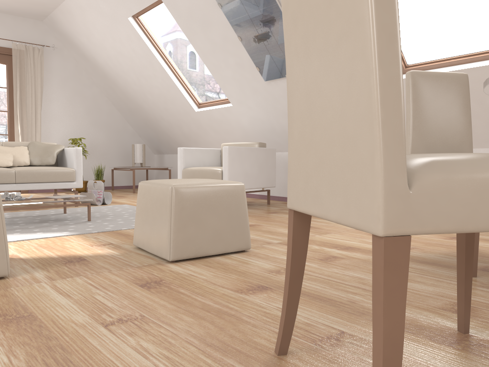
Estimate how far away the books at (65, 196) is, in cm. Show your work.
Edge pixels: (45, 196), (85, 196)
Actual size ≈ 33.8 cm
Size in pixels = 85 − 45 = 40 px
Focal length ≈ 420 px
Distance from the camera = focal length × actual size ÷ size in pixels = 420 × 33.8 ÷ 40 = 354.9 cm
